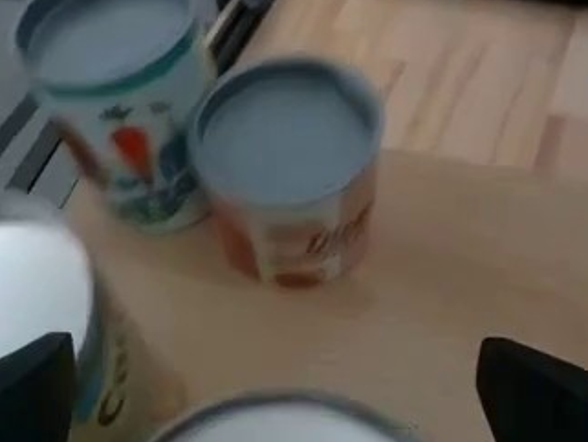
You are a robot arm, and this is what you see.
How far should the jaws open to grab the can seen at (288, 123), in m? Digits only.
0.056
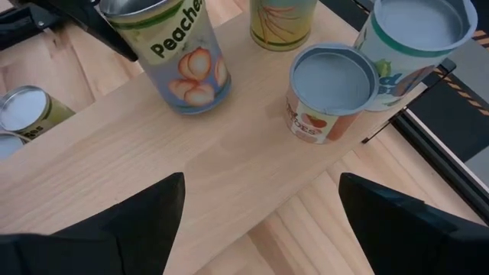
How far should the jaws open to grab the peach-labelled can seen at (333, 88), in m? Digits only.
0.082
